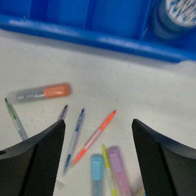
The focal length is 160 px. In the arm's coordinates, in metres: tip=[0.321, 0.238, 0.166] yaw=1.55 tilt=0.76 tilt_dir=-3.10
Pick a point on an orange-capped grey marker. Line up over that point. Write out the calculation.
Orange-capped grey marker: at (39, 92)
Spot straight below the gripper: (104, 100)
Gap right in the picture ≈ -0.117 m
Gap up in the picture ≈ 0.017 m
Picture right, in the arm's axes = (cos(yaw), sin(yaw)) = (cos(1.55), sin(1.55)) = (0.021, 1.000)
Picture up, in the arm's axes = (-sin(yaw), cos(yaw)) = (-1.000, 0.021)
Move = gap right × picture right + gap up × picture up = -0.117 × (0.021, 1.000) + 0.017 × (-1.000, 0.021) = (-0.019, -0.117) m
New position = tip + move = (0.321, 0.238) + (-0.019, -0.117) = (0.302, 0.121) m
Length of the move = √((-0.019)² + (-0.117)²) = 0.119 m
Lined up before moving (within 0.02 m)? 0.119 ≥ 0.02, so no
